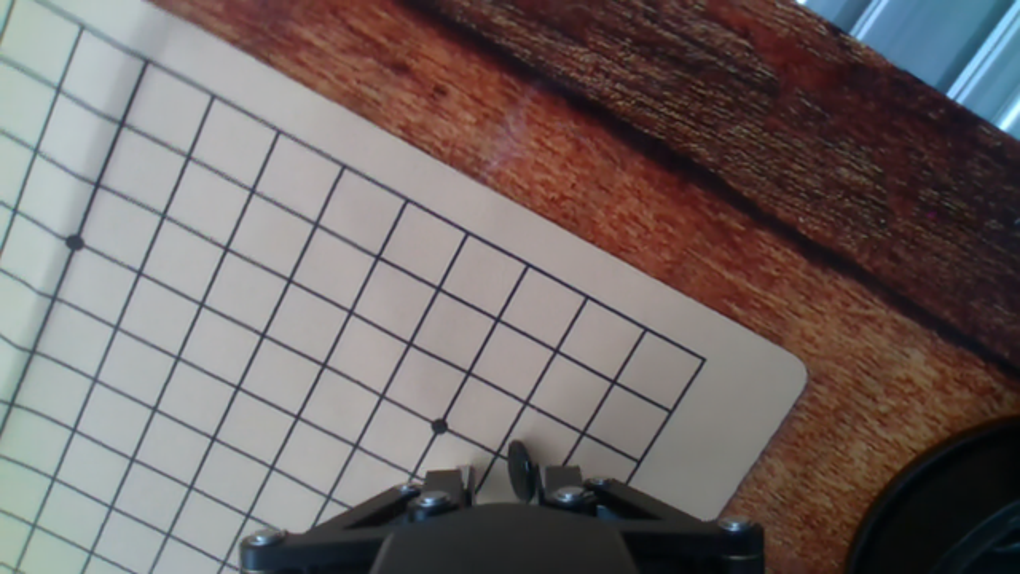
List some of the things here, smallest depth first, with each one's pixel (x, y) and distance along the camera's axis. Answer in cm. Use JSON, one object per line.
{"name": "black round bowl", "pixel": [955, 509], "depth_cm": 22.5}
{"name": "white go board", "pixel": [233, 303], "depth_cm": 25.5}

